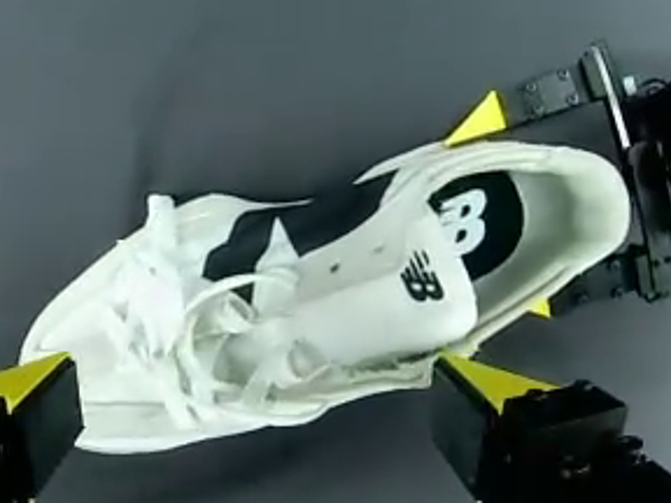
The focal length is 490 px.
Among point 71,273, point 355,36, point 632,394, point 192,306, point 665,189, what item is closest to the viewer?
point 192,306

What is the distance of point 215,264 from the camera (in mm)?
195

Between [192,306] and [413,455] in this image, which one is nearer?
[192,306]

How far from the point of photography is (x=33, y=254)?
0.764ft

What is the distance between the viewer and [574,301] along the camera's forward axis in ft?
0.785

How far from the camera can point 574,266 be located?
0.200 meters

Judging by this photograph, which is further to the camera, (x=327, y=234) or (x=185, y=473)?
(x=185, y=473)

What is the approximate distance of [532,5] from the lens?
0.285 meters

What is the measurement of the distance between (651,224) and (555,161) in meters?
0.071

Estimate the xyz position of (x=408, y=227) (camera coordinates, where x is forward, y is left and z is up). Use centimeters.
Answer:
(17.6, -2.6, 0.8)

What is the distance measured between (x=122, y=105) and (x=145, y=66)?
2.5 cm

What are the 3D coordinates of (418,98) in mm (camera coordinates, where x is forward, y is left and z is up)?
(271, -49, 86)

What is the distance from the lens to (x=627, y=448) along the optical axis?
0.070 meters

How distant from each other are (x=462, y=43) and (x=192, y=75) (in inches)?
6.41

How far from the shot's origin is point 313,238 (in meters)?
0.190

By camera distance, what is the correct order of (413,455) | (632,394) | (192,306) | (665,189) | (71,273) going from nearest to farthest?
(192,306) → (665,189) → (71,273) → (413,455) → (632,394)

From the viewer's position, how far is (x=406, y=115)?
27.0 cm

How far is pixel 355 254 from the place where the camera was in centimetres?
17.5

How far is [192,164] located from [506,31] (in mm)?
213

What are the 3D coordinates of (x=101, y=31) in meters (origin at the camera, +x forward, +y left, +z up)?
(0.230, 0.128, 0.120)

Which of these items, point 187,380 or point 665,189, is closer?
point 187,380

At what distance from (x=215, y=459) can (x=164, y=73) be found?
221 mm

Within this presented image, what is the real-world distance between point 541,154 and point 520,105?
0.052 m
